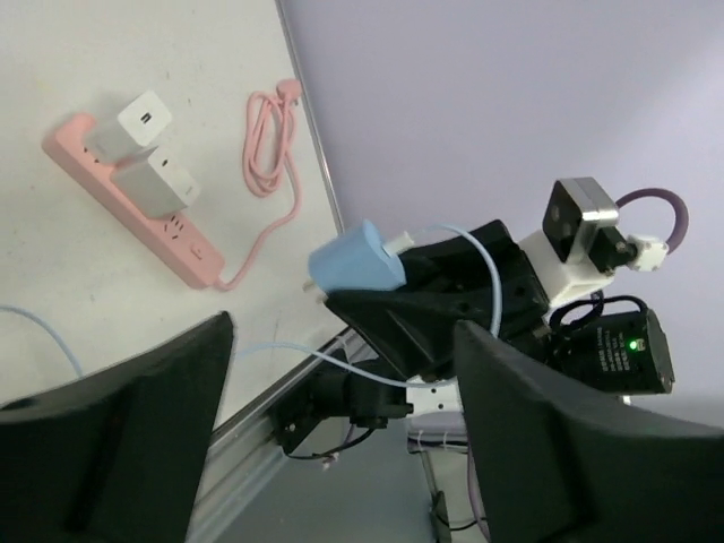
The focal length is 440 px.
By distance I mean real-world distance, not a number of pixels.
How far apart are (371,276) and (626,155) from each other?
23.05 inches

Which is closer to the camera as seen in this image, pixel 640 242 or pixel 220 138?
pixel 640 242

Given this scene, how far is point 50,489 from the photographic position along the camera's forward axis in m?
0.06

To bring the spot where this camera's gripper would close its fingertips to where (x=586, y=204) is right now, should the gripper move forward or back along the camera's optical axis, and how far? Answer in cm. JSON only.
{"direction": "forward", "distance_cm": 10.6}

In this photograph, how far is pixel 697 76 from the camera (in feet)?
1.95

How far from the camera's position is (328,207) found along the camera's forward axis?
791 millimetres

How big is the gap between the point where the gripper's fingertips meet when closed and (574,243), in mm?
177

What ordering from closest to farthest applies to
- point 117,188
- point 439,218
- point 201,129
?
point 117,188 → point 201,129 → point 439,218

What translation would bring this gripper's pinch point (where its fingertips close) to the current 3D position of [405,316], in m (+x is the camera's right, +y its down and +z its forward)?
(0.033, 0.007, 0.116)

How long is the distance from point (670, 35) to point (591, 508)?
74.9cm

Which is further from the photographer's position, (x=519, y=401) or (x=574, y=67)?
(x=574, y=67)

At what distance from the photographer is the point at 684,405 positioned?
2.340 ft

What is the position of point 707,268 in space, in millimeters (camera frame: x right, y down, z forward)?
(515, -9, 650)

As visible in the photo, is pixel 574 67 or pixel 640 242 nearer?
pixel 640 242

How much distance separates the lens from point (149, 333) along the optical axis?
1.450 ft

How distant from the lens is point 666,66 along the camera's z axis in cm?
60.4

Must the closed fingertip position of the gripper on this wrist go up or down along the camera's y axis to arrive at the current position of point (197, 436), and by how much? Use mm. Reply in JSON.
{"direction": "down", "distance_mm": 26}

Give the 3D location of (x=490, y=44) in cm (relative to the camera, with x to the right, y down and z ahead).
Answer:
(20.5, -36.2, 69.2)

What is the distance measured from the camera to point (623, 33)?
0.61 m

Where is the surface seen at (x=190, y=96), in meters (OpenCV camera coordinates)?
(-0.208, -0.218, 0.539)

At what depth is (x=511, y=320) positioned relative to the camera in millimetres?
259

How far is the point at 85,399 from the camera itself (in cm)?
7.8

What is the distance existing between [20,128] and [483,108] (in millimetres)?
619

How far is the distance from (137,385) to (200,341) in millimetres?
33

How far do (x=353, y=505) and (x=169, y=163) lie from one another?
0.59m

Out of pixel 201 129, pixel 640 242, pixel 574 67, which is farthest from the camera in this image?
pixel 574 67

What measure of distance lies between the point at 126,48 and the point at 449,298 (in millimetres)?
447
